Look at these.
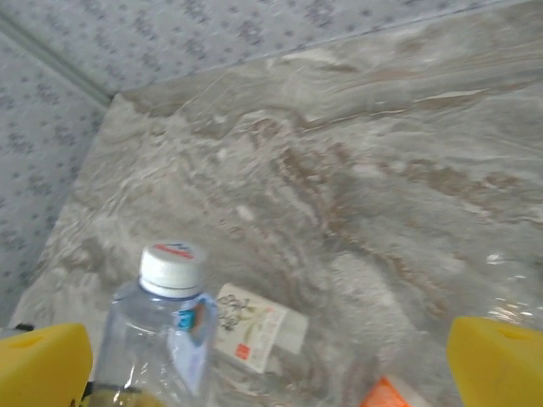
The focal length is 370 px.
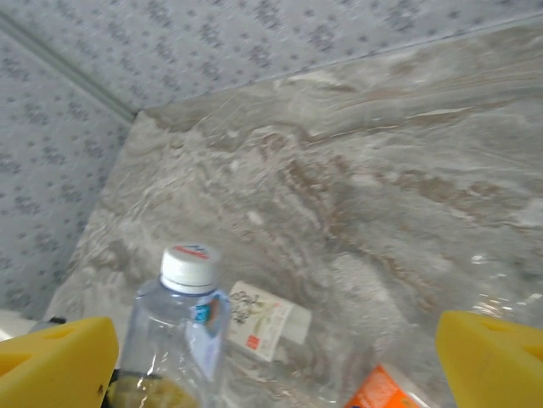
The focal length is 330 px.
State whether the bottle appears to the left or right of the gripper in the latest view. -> Left.
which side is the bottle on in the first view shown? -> Left.
